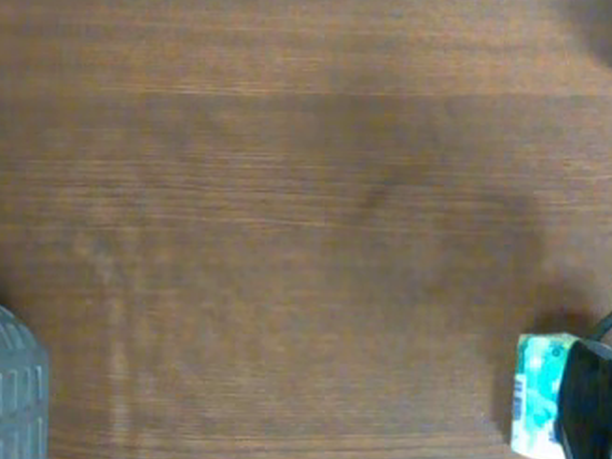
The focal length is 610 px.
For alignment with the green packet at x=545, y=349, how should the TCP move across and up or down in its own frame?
Right 0.185 metres and down 0.214 metres

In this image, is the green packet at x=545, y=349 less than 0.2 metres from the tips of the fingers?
No

